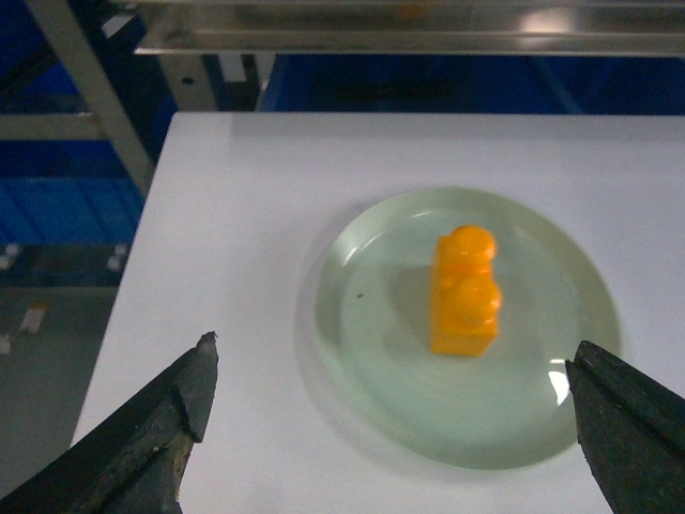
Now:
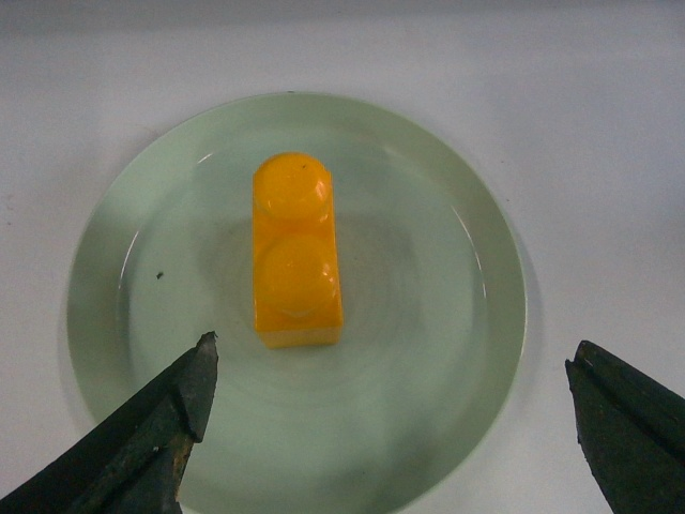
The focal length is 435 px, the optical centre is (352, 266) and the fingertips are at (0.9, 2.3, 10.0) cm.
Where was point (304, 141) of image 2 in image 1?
[460, 220]
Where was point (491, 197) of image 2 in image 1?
[594, 270]
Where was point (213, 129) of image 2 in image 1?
[401, 205]
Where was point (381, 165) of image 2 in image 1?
[511, 240]
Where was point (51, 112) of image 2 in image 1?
[293, 185]
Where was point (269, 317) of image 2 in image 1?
[452, 323]
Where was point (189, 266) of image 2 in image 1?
[379, 292]
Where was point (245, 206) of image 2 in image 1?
[418, 258]
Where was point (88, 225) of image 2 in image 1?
[322, 258]
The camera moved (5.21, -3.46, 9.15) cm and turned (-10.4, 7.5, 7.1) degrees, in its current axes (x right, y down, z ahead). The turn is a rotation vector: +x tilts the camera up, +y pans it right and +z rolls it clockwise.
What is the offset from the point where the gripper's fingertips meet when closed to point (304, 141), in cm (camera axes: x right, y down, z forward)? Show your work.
In image 1: (460, 220)
Lens distortion: small
With the camera's turn undone = (460, 220) rotated by (10.4, -7.5, -7.1) degrees = (393, 130)
Parallax in x = 393 - 304 = 89 px
Pixels from centre = 393 - 352 = 41 px
Depth = (focal length · move right - pixels from centre · move ahead) / parallax = (435 · 5.21 - 41 · 9.15) / 89 = (2266.35 - 375.15) / 89 = 1891.2 / 89 = 21.2 cm
Right of the camera = (x - centre x) · depth / focal length = (304 - 352) · 21.2 / 435 = -2.3 cm
Down from the camera = (y - centre y) · depth / focal length = (141 - 266) · 21.2 / 435 = -6.1 cm
Offset = (right, down, depth) - fingertips = (-2.3, -6.1, 21.2) - (0.9, 2.3, 10.0) = (-3.2, -8.4, 11.2) cm
Would the fingertips close on that exact spot? no
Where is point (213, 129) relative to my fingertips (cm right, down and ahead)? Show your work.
In image 1: (401, 205)
Lens distortion: small
With the camera's turn undone = (401, 205) rotated by (10.4, -7.5, -7.1) degrees = (331, 120)
Parallax in x = 331 - 213 = 118 px
Pixels from centre = 331 - 352 = -21 px
Depth = (focal length · move right - pixels from centre · move ahead) / parallax = (435 · 5.21 - (-21) · 9.15) / 118 = (2266.35 - (-192.15)) / 118 = 2458.5 / 118 = 20.8 cm
Right of the camera ≈ -6.7 cm
Down from the camera ≈ -6.7 cm
Offset = (right, down, depth) - fingertips = (-6.7, -6.7, 20.8) - (0.9, 2.3, 10.0) = (-7.6, -9.0, 10.8) cm
Would the fingertips close on that exact spot? no
